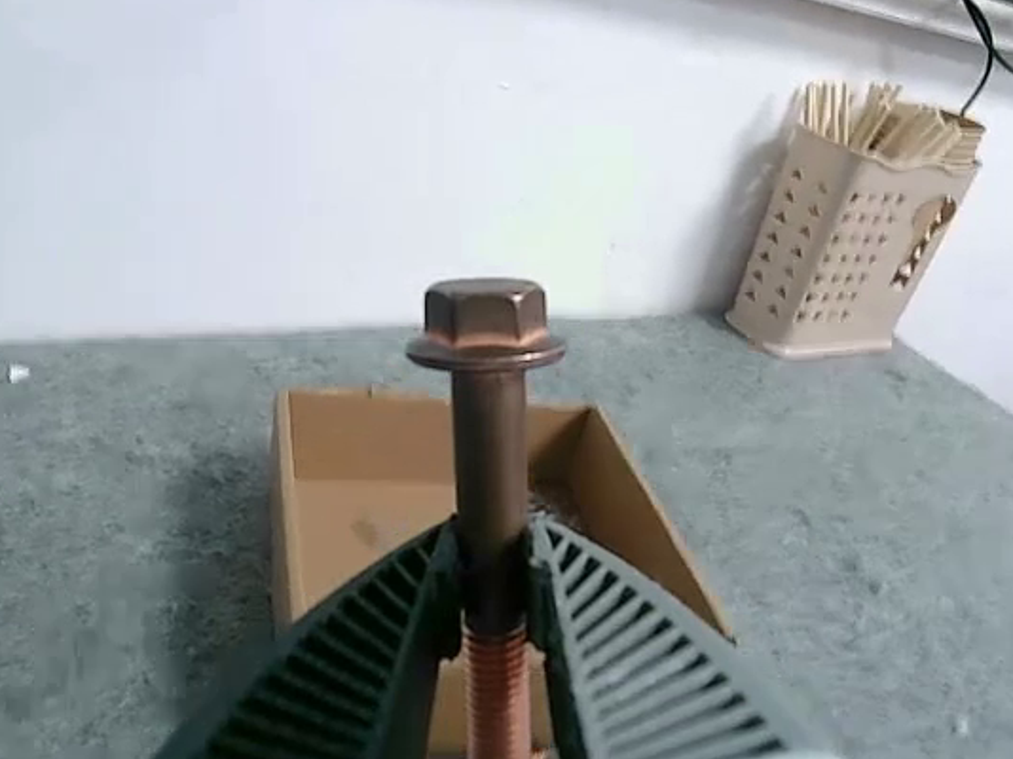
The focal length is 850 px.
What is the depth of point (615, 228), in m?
0.60
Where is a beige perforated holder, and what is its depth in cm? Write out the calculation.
Position in the image: (854, 224)
Opposite edges: (810, 356), (881, 162)
Size in pixels = sqrt((881 - 810)^2 + (356 - 162)^2) = 207 px
Actual size: about 15.4 cm
Distance from the camera = focal length * actual size / size in pixels = 850 * 15.4 / 207 = 63.2 cm
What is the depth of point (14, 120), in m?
0.39
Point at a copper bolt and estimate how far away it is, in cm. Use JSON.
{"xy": [484, 323], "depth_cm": 10.6}
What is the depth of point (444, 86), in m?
0.48
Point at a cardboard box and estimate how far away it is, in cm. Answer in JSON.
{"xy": [361, 456], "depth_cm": 39.9}
